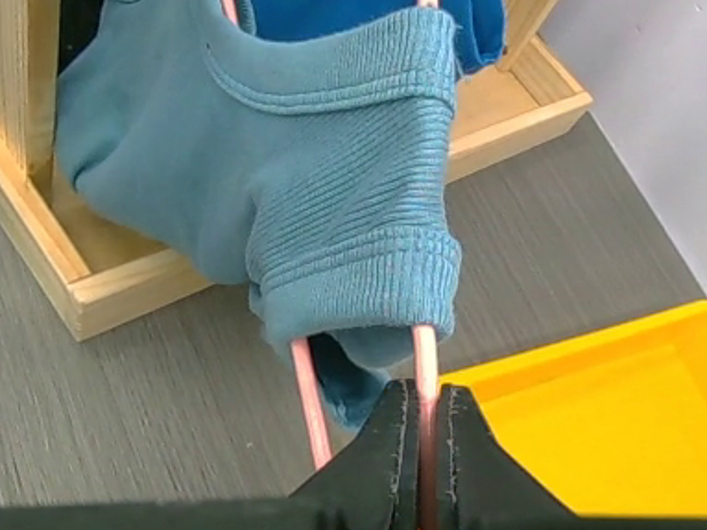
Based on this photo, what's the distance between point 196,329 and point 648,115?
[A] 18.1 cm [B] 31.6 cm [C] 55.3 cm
C
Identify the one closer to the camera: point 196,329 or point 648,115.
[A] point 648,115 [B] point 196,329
B
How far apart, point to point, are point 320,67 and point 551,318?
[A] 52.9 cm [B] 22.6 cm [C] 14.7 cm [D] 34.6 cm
A
